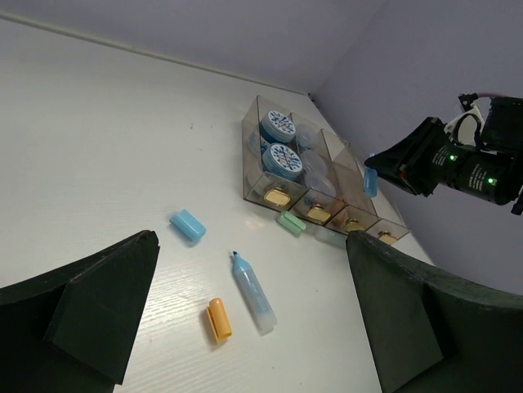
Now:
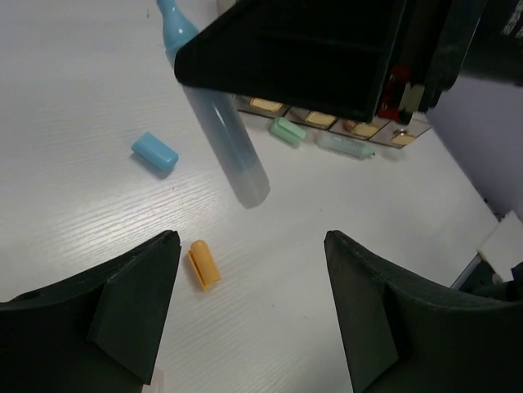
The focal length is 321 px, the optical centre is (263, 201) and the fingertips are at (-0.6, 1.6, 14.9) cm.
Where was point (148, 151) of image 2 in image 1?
[183, 223]
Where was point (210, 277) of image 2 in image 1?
[223, 331]
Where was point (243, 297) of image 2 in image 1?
[248, 355]
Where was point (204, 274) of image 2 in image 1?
[219, 328]
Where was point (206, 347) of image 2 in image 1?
out of view
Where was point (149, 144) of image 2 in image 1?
[184, 218]
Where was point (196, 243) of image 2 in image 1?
[214, 301]
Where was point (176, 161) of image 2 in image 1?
[204, 234]
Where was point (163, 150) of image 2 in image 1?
[194, 224]
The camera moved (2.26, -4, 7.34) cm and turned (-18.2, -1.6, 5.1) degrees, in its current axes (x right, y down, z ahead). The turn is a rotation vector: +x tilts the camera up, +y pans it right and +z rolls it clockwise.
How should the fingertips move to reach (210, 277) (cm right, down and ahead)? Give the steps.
In image 1: (223, 331)
Lens distortion: small
Corrected for the turn = (223, 331) rotated by (18.2, 1.6, -5.1) degrees = (241, 225)
Disparity in y = 225 - 277 = -52 px
Pixels from centre = 225 - 201 = 24 px
Depth = (focal length · move down - pixels from centre · move ahead) / disparity = (321 · (-4) - 24 · 7.34) / (-52) = (-1284 - 176.16) / (-52) = -1460.16 / (-52) = 28.1 cm
Right of the camera = (x - centre x) · depth / focal length = (210 - 263) · 28.1 / 321 = -4.6 cm
Down from the camera = (y - centre y) · depth / focal length = (277 - 201) · 28.1 / 321 = 6.7 cm
Offset = (right, down, depth) - fingertips = (-4.6, 6.7, 28.1) - (-0.6, 1.6, 14.9) = (-4.0, 5.1, 13.2) cm
Would closing now pinch that exact spot? no
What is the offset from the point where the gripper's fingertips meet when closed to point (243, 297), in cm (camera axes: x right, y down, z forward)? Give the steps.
In image 1: (248, 355)
Lens distortion: small
Corrected for the turn = (248, 355) rotated by (18.2, 1.6, -5.1) degrees = (266, 243)
Disparity in y = 243 - 297 = -54 px
Pixels from centre = 243 - 201 = 42 px
Depth = (focal length · move down - pixels from centre · move ahead) / disparity = (321 · (-4) - 42 · 7.34) / (-54) = (-1284 - 308.28) / (-54) = -1592.28 / (-54) = 29.5 cm
Right of the camera = (x - centre x) · depth / focal length = (243 - 263) · 29.5 / 321 = -1.8 cm
Down from the camera = (y - centre y) · depth / focal length = (297 - 201) · 29.5 / 321 = 8.8 cm
Offset = (right, down, depth) - fingertips = (-1.8, 8.8, 29.5) - (-0.6, 1.6, 14.9) = (-1.2, 7.2, 14.6) cm
Would closing now pinch that exact spot? no
